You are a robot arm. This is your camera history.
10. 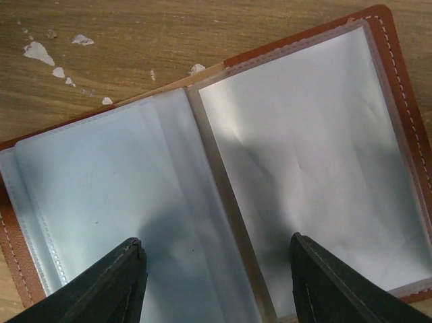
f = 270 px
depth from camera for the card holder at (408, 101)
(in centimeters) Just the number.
9.5
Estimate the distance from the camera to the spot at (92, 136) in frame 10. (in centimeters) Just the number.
9.4
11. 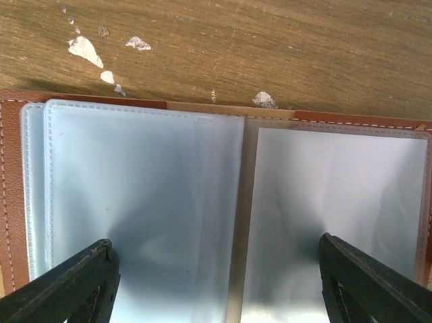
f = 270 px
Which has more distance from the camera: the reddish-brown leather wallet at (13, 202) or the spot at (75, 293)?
reddish-brown leather wallet at (13, 202)
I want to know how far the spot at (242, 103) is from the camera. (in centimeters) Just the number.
9.6
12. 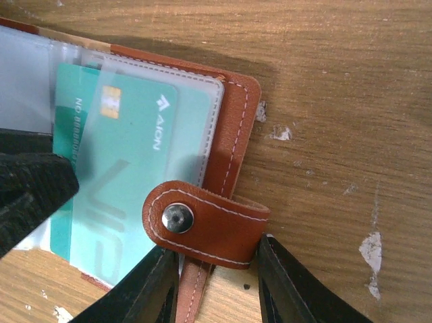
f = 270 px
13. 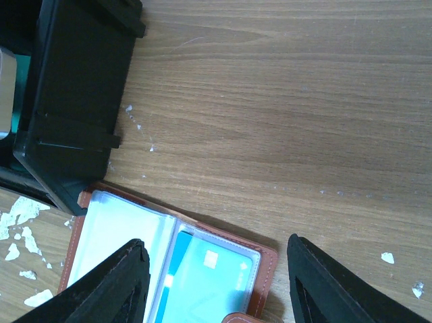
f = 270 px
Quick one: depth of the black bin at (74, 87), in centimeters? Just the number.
16.2
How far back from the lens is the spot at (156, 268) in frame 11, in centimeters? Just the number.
9.5
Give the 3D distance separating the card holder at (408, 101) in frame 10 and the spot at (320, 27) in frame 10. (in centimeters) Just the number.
4.2
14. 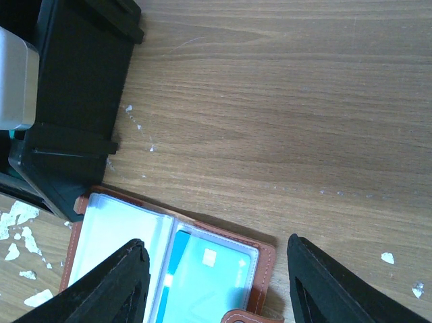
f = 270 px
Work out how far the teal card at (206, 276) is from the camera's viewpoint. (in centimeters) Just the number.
17.3
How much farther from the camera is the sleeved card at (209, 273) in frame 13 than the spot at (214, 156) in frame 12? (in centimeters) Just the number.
8.8
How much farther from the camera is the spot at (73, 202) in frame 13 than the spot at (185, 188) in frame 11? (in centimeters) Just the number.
8.4
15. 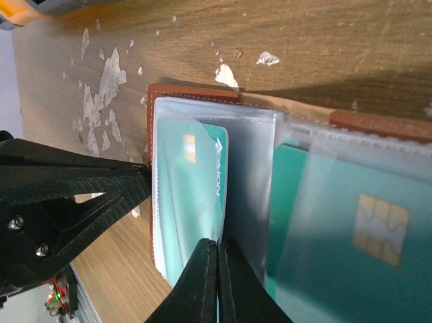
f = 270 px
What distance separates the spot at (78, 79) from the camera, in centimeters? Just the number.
22.9
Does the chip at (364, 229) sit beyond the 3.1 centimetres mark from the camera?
yes
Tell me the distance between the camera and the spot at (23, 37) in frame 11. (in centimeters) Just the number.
9.2
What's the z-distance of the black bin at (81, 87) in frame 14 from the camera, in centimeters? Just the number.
16.8
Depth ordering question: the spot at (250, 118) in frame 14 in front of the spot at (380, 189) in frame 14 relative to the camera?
no
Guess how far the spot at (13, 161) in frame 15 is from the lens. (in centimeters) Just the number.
13.1
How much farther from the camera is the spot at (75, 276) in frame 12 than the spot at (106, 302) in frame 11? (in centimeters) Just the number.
4.6
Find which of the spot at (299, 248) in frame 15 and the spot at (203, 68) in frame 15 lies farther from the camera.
spot at (203, 68) in frame 15
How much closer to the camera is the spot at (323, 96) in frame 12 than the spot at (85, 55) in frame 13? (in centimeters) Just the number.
8.1
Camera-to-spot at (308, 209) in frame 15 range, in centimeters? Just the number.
7.5
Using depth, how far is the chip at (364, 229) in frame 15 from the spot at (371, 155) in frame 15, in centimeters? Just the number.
1.8
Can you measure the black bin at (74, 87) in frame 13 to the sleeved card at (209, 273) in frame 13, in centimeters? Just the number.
14.5
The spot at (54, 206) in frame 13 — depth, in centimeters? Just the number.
18.3
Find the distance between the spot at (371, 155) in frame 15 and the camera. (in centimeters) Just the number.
6.2
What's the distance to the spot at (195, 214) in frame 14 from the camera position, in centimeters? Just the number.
18.9
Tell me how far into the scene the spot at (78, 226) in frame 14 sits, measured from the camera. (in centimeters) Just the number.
21.8
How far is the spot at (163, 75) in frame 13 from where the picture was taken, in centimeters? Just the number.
20.3
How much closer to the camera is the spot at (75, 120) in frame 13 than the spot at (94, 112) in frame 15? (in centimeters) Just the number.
3.9
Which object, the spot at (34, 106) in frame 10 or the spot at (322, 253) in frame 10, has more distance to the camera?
spot at (34, 106) in frame 10
